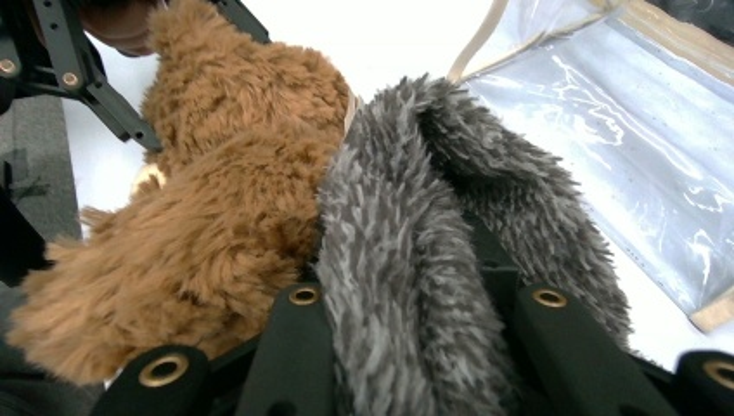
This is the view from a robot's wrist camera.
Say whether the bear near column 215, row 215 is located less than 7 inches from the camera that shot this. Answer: Yes.
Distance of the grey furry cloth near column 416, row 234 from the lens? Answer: Roughly 7.6 centimetres.
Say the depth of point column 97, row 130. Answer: Roughly 30.9 centimetres.
